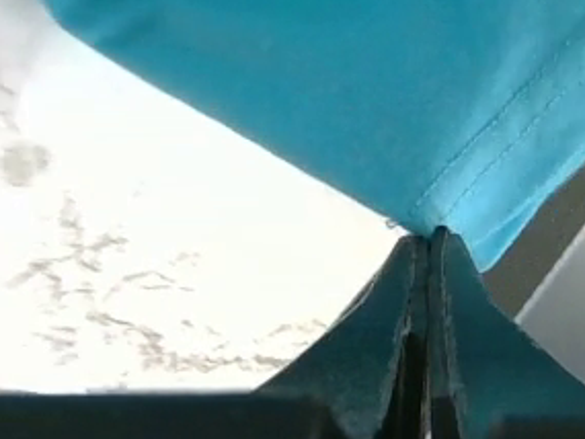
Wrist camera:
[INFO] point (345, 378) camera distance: 8.3 centimetres.
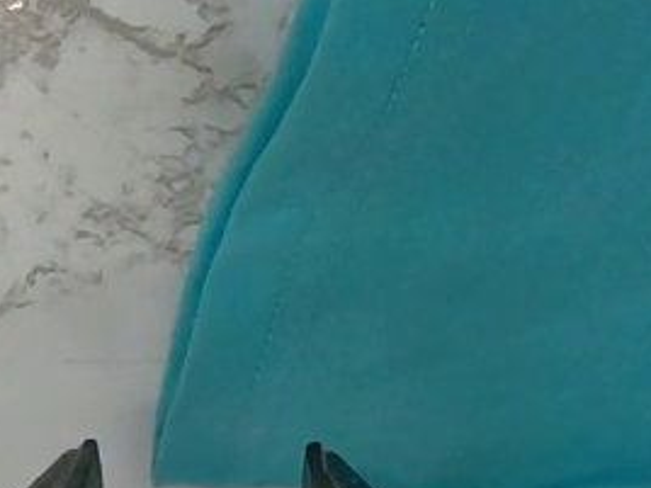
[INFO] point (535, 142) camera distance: 15.0 centimetres.
